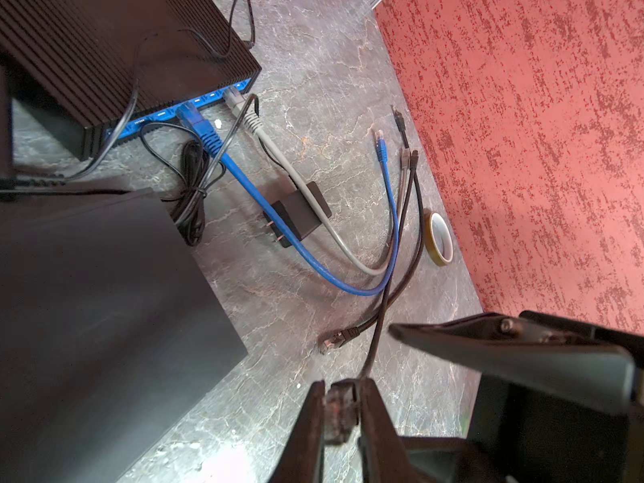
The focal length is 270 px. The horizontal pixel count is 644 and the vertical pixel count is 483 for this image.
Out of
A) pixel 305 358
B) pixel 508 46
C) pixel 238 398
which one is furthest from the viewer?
pixel 508 46

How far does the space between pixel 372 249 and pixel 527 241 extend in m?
0.418

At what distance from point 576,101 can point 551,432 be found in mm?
561

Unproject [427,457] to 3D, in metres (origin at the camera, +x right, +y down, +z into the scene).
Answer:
(0.051, 0.096, 0.127)

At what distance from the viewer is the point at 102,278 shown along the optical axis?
12.9 centimetres

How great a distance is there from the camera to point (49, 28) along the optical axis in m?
0.138

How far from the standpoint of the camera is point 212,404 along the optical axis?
0.555 feet

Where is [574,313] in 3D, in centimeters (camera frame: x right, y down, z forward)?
(51.6, 13.8, 51.6)

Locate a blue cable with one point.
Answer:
(252, 188)

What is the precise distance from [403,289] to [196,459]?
274 millimetres

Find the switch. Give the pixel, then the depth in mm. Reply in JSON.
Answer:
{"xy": [119, 54], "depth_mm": 156}

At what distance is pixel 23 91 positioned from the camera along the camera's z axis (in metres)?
0.137

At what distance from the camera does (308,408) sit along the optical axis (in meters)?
0.079

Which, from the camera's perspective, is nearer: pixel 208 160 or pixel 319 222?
pixel 208 160

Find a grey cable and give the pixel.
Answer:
(278, 152)

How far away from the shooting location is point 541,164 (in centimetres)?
48.7

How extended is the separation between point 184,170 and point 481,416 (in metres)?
0.227

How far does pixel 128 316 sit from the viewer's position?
132 millimetres

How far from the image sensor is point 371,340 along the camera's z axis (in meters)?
0.285

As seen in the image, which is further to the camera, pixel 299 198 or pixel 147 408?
pixel 299 198
